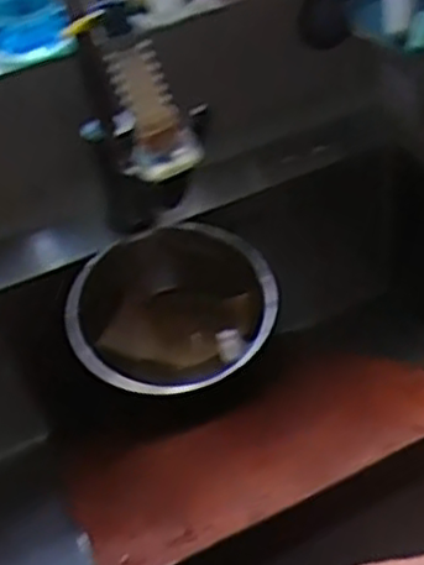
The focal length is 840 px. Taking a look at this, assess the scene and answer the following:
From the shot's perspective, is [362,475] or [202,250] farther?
[202,250]

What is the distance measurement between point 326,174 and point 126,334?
0.302m

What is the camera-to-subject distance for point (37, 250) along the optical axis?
1.152 meters

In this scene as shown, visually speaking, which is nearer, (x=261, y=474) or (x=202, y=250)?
(x=261, y=474)

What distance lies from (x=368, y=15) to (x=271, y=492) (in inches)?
23.70

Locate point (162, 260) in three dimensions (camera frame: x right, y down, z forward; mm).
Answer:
(-49, -21, 867)

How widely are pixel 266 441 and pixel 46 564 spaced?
0.329 meters

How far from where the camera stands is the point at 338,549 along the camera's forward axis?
1.885 feet

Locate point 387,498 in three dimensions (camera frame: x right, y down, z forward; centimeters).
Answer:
(12.4, 15.3, 57.7)

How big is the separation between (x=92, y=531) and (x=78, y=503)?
55 millimetres

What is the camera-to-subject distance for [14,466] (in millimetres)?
924

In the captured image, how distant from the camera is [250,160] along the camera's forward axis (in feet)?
3.267

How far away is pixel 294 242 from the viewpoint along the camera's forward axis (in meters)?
1.054

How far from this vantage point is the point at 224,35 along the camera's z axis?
975 mm

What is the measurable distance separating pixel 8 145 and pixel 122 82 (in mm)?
351

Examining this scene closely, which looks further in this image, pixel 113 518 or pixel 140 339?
pixel 140 339

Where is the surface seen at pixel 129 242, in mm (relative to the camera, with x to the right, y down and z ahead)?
(-80, -38, 854)

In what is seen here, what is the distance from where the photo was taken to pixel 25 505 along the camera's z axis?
0.891 m

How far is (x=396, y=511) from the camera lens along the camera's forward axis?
0.589 metres

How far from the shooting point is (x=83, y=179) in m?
0.969
